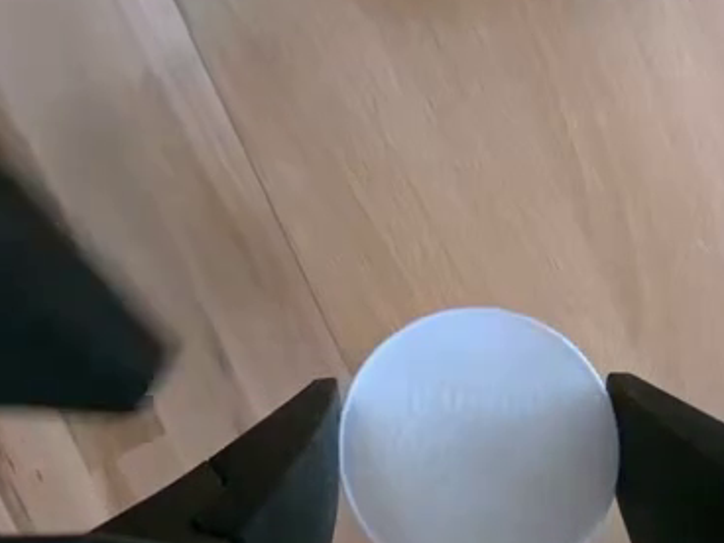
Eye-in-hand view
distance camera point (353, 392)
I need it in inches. 3.9
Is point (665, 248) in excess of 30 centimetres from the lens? no
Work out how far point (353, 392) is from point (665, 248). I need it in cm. 11.6
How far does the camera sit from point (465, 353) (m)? 0.096
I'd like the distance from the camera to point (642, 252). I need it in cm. 17.2
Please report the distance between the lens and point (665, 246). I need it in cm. 17.2
